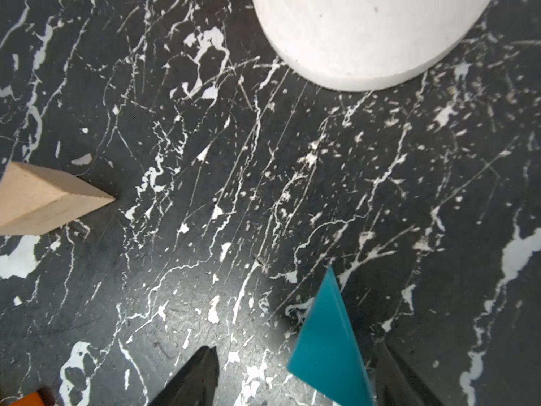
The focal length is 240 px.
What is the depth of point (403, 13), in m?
0.114
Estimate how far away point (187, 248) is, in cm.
14.0
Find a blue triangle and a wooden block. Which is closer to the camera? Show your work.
Blue triangle: pixel (326, 362), depth: about 9.4 cm
Wooden block: pixel (42, 197), depth: about 12.2 cm
Depths: 9.4 < 12.2
Closer to the camera: blue triangle
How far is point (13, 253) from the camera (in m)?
0.160
